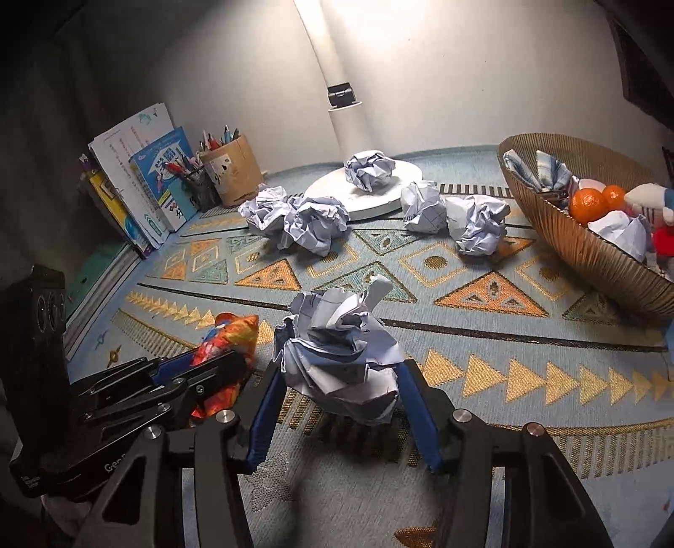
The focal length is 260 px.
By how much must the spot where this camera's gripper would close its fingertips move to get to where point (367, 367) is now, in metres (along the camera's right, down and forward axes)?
(0.010, -0.008, -0.023)

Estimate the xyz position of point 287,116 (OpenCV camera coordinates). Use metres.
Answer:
(-0.091, -0.316, 0.361)

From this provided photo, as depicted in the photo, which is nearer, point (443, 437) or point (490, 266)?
point (443, 437)

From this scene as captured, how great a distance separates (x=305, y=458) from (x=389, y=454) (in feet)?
0.158

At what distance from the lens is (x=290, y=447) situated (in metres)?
0.135

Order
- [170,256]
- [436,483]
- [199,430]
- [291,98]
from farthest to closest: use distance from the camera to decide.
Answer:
[170,256], [291,98], [436,483], [199,430]

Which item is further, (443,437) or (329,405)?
(329,405)

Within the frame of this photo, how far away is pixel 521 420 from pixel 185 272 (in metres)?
0.409

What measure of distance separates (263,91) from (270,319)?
403 millimetres

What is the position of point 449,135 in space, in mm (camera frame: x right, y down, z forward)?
(158, -238, 298)

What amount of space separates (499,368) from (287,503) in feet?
0.480

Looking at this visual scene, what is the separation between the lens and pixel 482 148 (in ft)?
0.946

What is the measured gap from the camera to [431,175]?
0.313 metres

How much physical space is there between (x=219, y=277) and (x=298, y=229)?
12.5 centimetres

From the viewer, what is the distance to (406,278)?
201 mm

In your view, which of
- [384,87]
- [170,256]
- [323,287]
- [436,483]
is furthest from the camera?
[170,256]

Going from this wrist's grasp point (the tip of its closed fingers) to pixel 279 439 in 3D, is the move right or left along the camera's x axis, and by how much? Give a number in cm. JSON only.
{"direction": "left", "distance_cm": 3.8}

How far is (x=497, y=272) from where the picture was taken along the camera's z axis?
17.8 cm

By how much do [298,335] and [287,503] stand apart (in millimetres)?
100

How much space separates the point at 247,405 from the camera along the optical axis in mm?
82

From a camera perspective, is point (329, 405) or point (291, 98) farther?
point (291, 98)

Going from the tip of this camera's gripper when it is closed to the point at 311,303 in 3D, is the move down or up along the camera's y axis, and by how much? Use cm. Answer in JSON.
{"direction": "up", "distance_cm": 3.4}

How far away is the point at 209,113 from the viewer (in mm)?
385

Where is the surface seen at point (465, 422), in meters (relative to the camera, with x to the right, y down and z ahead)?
(0.041, 0.040, 0.070)

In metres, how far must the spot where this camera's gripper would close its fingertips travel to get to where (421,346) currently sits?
0.058

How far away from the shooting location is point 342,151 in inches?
12.21

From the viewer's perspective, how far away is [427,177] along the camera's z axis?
310 millimetres
